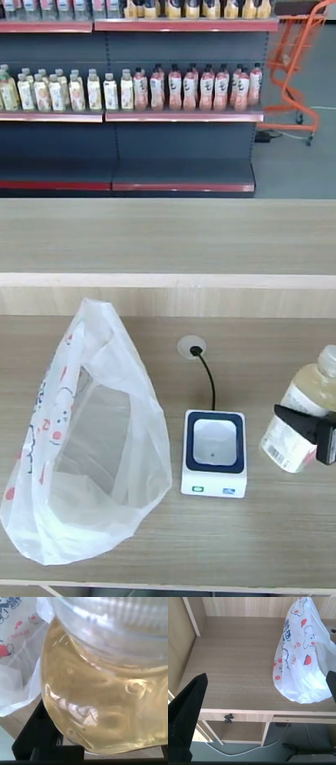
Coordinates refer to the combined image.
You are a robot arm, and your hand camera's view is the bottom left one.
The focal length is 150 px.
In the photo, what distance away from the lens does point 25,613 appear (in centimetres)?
37.1

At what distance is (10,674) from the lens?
368 mm

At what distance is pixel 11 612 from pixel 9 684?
0.170 m

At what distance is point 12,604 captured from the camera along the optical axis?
36.0cm

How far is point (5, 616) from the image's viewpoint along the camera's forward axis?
0.364m

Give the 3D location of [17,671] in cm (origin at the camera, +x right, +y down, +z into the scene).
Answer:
(-15.6, -2.2, 37.1)

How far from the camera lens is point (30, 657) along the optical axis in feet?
1.191

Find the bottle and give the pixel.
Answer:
[126,704]

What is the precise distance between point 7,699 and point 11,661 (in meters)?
0.099

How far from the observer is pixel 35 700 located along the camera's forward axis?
1.119ft

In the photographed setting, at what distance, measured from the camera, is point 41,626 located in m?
0.394

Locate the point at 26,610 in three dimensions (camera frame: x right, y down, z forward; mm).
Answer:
(-138, -170, 372)

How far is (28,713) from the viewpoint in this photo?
338 millimetres
